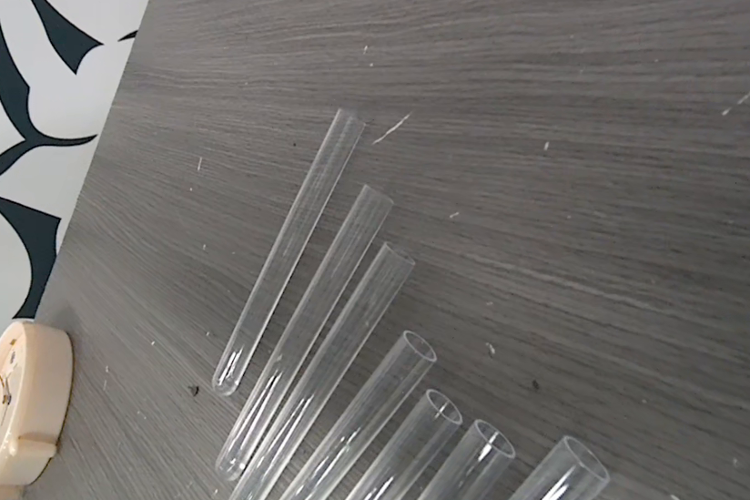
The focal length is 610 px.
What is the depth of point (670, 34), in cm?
20.0
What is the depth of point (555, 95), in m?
0.228
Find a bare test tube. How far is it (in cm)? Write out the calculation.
Location: (342, 137)
Edges: (218, 391), (353, 113)
Size in pixels = sqrt((353 - 218)**2 + (391 - 113)**2) = 309 px
Real size ~ 16.1 cm
Depth = focal length * real size / size in pixels = 610 * 16.1 / 309 = 31.8 cm
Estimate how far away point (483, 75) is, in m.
0.258
